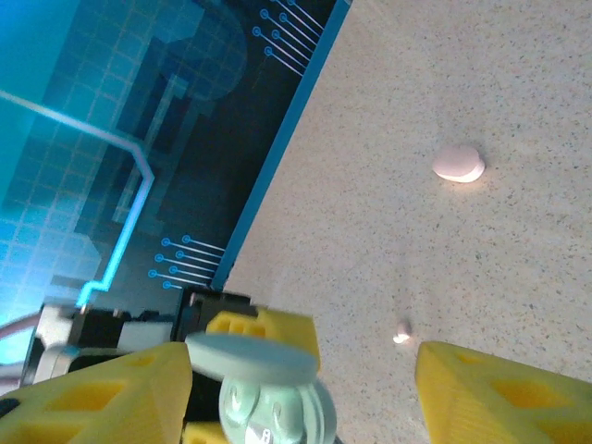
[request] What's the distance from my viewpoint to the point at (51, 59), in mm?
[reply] 566 millimetres
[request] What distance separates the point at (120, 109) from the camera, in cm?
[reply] 63.9 centimetres
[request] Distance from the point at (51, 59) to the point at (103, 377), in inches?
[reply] 26.5 inches
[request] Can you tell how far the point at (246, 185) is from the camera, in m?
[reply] 0.816 metres
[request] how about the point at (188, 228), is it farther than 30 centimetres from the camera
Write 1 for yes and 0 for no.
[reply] 1
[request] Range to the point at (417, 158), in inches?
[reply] 19.5 inches
